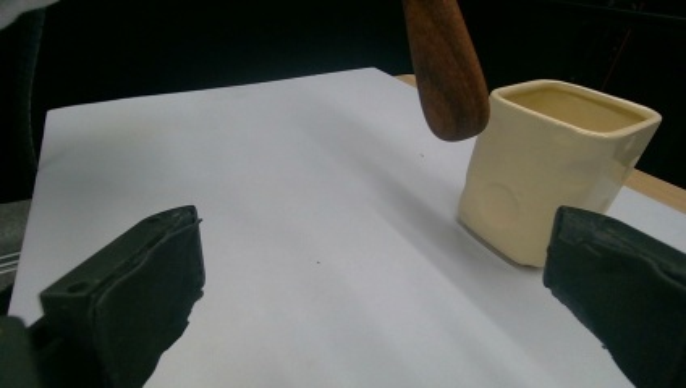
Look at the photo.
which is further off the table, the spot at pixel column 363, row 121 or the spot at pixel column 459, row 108 The spot at pixel column 459, row 108.
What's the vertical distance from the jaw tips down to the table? Roughly 11.6 cm.
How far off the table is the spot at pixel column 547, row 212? Roughly 5.6 cm.
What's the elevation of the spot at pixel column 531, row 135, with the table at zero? Roughly 9.9 cm.
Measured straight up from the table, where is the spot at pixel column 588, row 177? Roughly 8.3 cm.
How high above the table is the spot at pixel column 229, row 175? Roughly 0.0 cm.
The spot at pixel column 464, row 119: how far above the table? Roughly 11.5 cm.
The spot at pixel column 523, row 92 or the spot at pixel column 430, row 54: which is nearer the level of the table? The spot at pixel column 523, row 92.
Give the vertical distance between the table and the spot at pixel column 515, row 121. Roughly 10.2 cm.
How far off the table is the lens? Roughly 18.6 cm.
